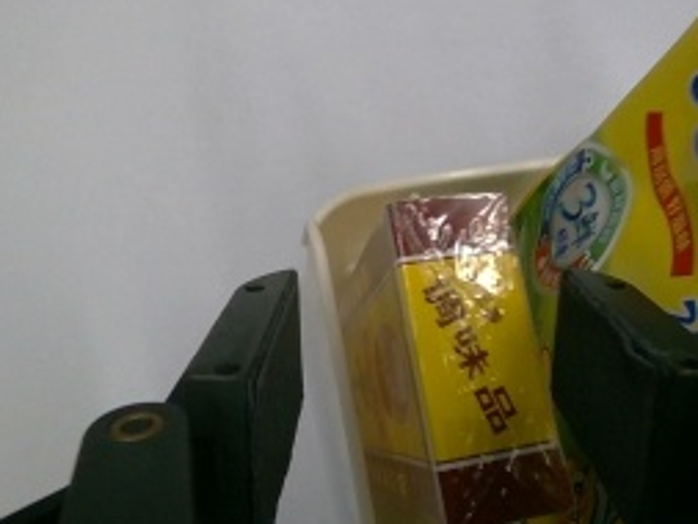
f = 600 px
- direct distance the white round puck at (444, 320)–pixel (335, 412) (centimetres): can't see any white round puck
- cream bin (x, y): (337, 238)
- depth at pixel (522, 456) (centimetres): 10.5
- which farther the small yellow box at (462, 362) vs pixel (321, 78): pixel (321, 78)
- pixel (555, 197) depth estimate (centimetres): 15.1
